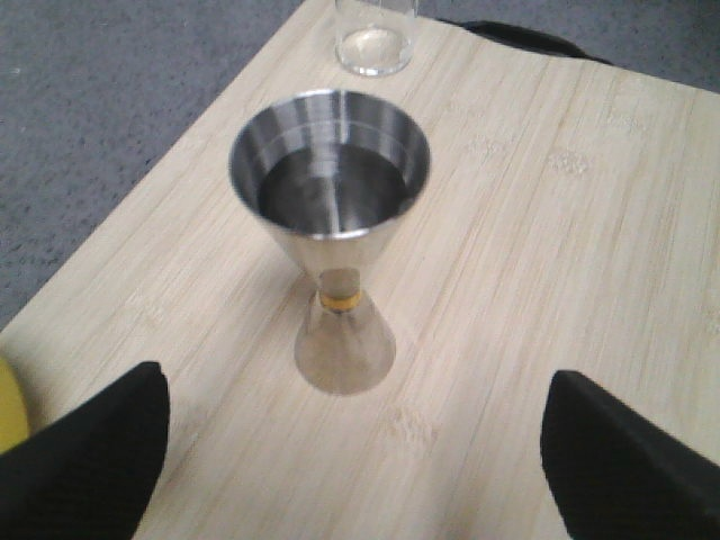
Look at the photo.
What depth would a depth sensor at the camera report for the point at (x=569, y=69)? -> 32.1 centimetres
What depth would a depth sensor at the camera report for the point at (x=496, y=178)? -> 27.6 centimetres
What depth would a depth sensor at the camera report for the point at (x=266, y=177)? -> 13.9 centimetres
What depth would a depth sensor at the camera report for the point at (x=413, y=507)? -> 19.3 centimetres
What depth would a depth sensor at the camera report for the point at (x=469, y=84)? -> 31.6 centimetres
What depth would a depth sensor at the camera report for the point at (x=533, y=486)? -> 19.7 centimetres
